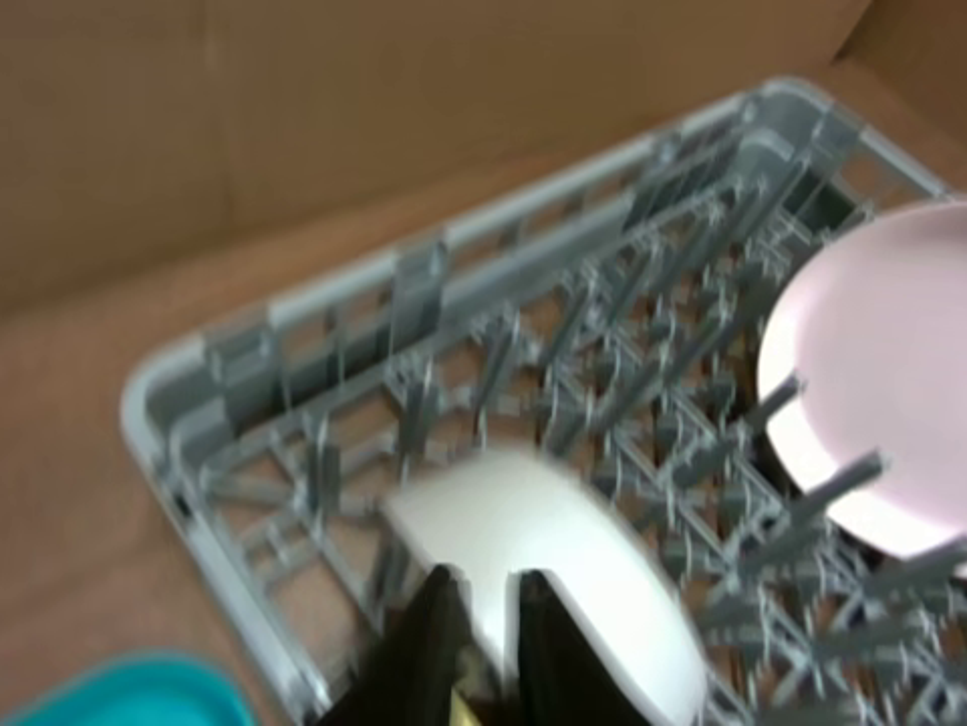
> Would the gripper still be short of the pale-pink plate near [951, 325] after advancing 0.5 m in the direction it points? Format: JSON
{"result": false}
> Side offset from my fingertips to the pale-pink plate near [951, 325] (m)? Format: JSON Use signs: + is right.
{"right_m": 0.227}
